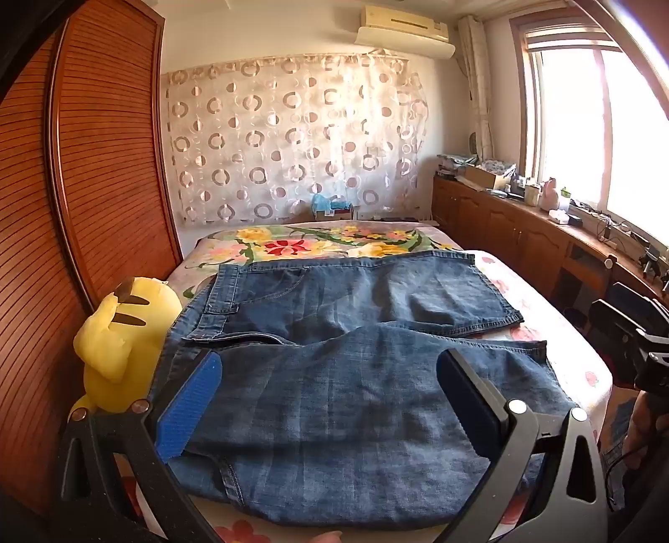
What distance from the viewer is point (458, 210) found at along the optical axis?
72.34 inches

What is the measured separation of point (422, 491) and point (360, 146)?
84.08 inches

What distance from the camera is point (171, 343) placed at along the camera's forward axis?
29.9 cm

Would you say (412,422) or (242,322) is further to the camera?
(242,322)

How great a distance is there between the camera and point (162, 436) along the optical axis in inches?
2.24

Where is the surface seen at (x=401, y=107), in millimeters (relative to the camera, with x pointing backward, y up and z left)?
(-1712, 1431, -599)

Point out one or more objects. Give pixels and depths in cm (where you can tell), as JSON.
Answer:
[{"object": "flowered bed", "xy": [577, 367]}, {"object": "yellow plush toy", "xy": [121, 338], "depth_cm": 41.5}, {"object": "wooden slatted wardrobe", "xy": [92, 175]}, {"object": "low wooden cabinet", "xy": [523, 225], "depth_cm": 119.6}]

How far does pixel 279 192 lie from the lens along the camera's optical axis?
1.96 metres

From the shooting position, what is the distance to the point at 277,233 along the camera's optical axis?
4.551ft

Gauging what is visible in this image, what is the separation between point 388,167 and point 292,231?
1.11 m

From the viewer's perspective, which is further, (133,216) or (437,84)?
(437,84)

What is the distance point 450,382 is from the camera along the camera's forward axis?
0.09 meters

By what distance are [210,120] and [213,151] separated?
268mm

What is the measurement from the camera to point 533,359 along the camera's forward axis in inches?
10.32

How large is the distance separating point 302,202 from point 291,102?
0.83m

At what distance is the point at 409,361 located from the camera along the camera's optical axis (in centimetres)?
24.7

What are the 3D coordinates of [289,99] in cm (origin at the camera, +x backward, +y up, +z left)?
(-159.9, 139.6, 29.0)

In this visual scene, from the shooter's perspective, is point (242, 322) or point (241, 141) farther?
point (241, 141)
